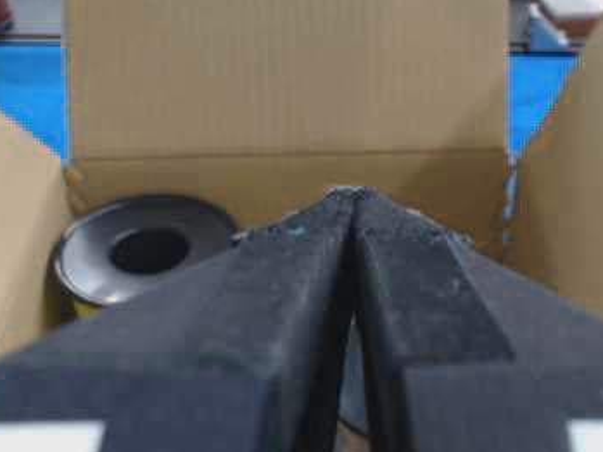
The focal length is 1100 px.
Tell me how far into the scene the box @ (x=280, y=31) sits, measured from the camera.
(A) 71 centimeters
(B) 46 centimeters
(C) 30 centimeters
(B)
Compute the depth of the spot at (x=479, y=4) in camera coordinates.
(A) 78 centimeters
(B) 46 centimeters
(B)
How far from the camera would you say the spot at (x=107, y=92) is?
(A) 47 centimeters
(B) 69 centimeters
(A)
i need the depth for the spot at (x=448, y=38)
(A) 46 centimeters
(B) 25 centimeters
(A)
What distance separates the spot at (x=453, y=2) from the camera?
(A) 46 centimeters
(B) 97 centimeters
(A)
